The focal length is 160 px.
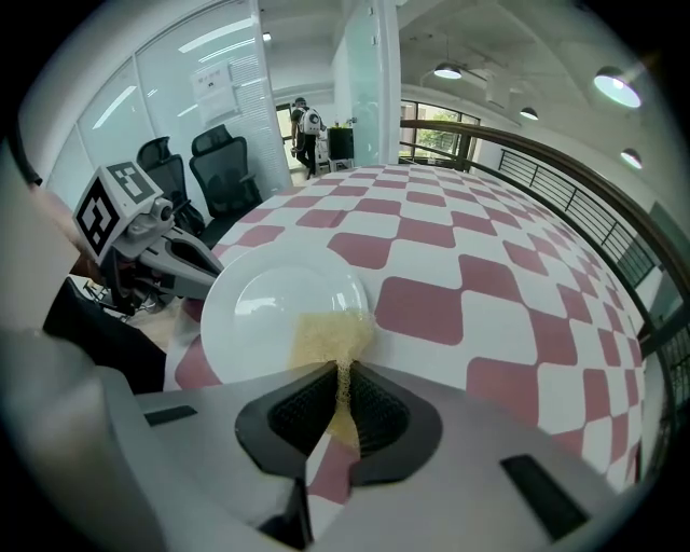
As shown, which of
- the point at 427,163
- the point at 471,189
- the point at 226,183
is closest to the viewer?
the point at 471,189

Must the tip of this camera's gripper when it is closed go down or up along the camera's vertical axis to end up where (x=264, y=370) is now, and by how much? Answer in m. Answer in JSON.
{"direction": "down", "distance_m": 0.030}

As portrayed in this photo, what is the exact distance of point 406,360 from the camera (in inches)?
4.62

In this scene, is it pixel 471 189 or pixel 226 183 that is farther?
pixel 226 183

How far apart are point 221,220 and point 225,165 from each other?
0.440m

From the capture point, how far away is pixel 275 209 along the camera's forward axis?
0.333 m

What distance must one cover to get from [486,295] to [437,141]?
6012mm

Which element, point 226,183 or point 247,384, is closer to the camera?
point 247,384

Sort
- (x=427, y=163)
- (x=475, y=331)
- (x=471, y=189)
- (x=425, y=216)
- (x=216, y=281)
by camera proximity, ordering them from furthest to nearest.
1. (x=427, y=163)
2. (x=471, y=189)
3. (x=425, y=216)
4. (x=216, y=281)
5. (x=475, y=331)

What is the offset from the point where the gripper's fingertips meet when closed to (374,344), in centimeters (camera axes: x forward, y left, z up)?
(2.2, -3.1, -0.1)

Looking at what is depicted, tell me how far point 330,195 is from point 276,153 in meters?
1.292

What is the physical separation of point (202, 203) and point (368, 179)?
1637 millimetres

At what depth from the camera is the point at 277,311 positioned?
152 mm

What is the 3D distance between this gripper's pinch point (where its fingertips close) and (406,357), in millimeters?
59

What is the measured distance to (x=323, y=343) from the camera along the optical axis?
0.124m

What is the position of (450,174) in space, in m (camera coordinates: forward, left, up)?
(0.456, -0.370, 0.374)

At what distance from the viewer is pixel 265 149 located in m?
1.068

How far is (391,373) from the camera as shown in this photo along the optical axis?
9.0 centimetres

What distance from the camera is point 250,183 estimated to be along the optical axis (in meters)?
0.920

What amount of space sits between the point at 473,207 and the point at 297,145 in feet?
11.524

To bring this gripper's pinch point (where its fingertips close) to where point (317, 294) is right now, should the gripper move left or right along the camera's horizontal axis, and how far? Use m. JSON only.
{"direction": "left", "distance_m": 0.021}

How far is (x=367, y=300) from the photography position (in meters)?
0.158

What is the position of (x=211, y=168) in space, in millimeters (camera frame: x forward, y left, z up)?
(904, 1046, 870)

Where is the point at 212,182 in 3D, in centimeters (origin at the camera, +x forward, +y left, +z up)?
(96.9, 106.3, 77.8)

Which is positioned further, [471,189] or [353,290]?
[471,189]

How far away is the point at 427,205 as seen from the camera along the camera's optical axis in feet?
0.936

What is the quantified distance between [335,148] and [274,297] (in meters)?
2.792
